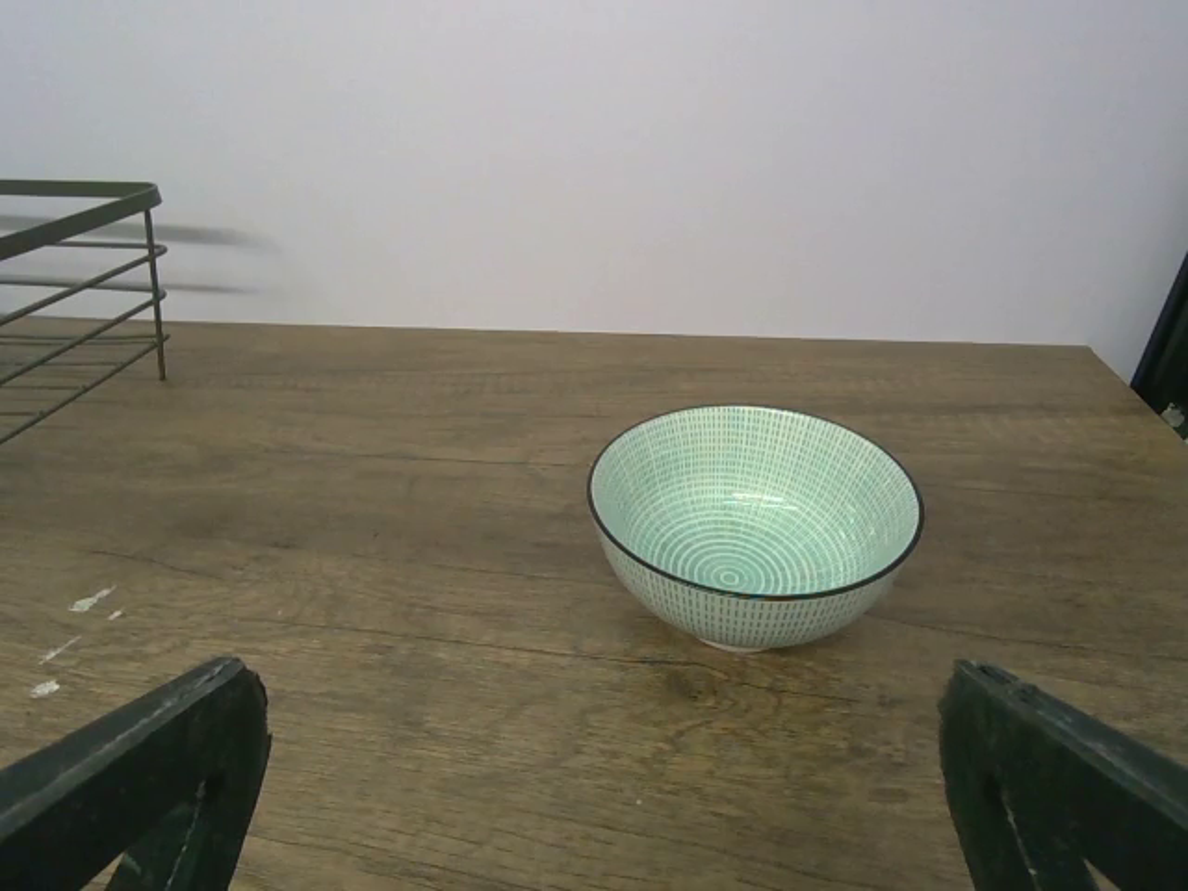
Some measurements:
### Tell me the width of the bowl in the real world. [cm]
10.8 cm

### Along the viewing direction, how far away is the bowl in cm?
28.9 cm

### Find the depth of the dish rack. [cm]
51.1 cm

